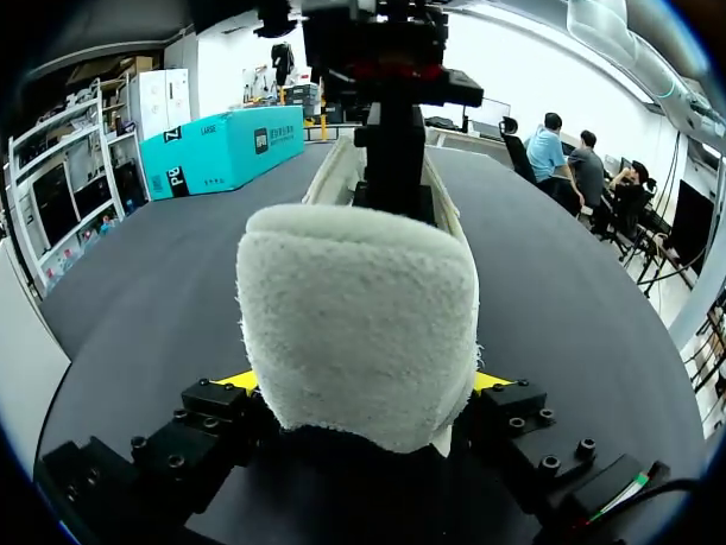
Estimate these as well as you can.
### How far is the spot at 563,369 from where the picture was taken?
127mm

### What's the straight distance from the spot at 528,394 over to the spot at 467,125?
3039mm

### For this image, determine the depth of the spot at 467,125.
2310mm

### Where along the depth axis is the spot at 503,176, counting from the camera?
569mm

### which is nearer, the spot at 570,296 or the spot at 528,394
The spot at 528,394

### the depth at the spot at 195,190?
417mm

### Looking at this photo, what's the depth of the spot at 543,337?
153mm

